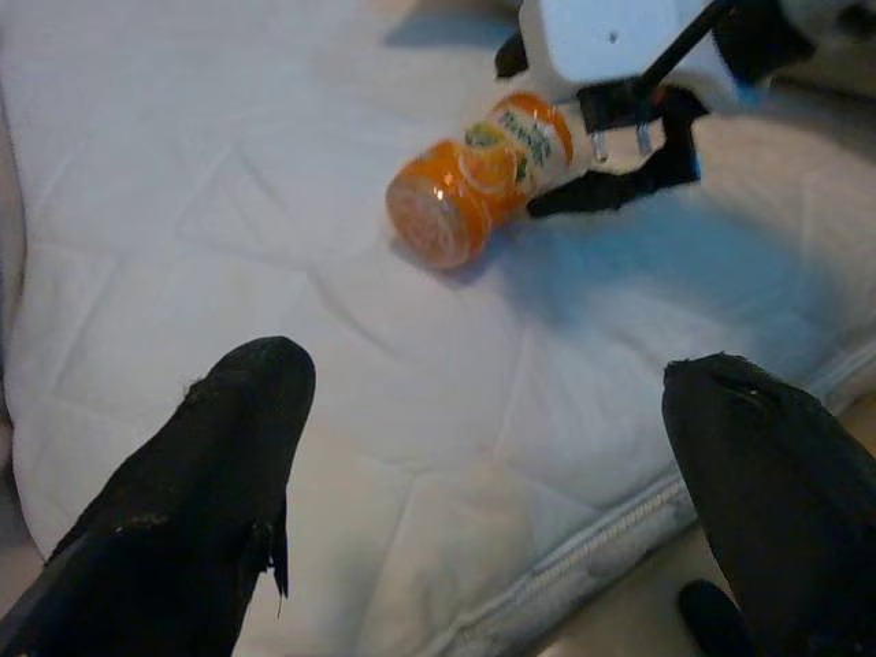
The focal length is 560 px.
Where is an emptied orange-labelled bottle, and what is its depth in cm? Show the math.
Position in the image: (460, 190)
Edge pixels: (448, 141), (514, 210)
Size in the image = √((514 - 448)² + (210 - 141)²) = 95 px
Actual size ≈ 4.7 cm
Depth = focal length × actual size / size in the image = 560 × 4.7 / 95 = 27.7 cm
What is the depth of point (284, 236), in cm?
32.0
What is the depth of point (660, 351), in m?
0.282
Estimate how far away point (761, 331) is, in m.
0.293
